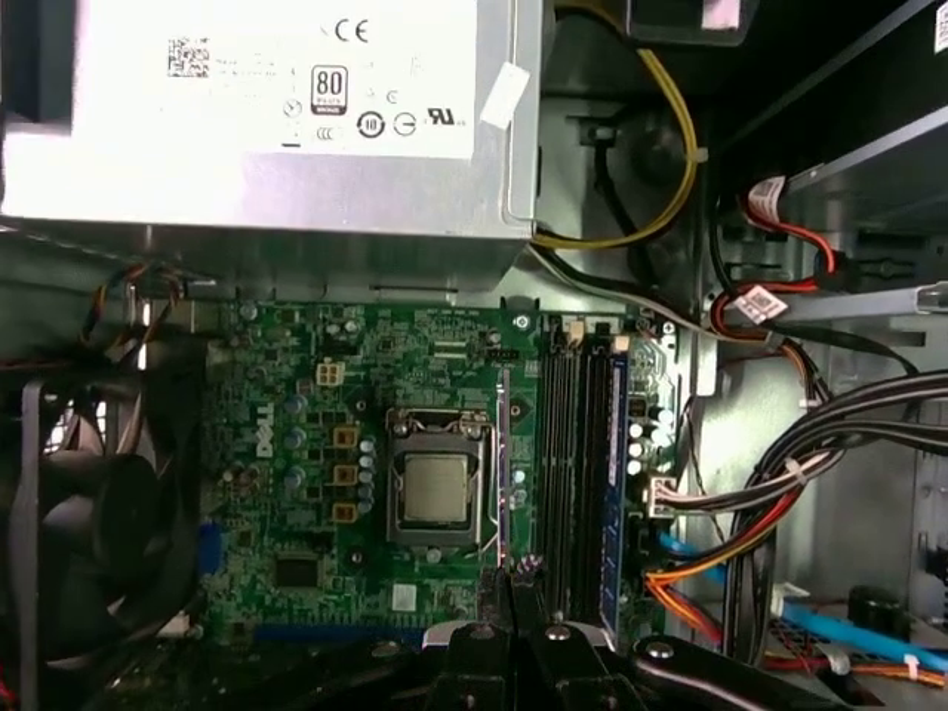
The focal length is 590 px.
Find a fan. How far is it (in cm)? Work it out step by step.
Pixel: (104, 517)
Endpoints: (102, 378), (102, 659)
Size in pixels = 659 - 378 = 281 px
Physical size ≈ 8.7 cm
Depth = focal length · physical size / size in pixels = 590 · 8.7 / 281 = 18.3 cm
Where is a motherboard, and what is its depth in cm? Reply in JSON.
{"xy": [400, 452], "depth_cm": 28.2}
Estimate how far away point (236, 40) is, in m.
0.14
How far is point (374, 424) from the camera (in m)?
0.29
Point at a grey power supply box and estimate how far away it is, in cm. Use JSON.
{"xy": [274, 144], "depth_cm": 14.2}
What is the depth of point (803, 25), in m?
0.21
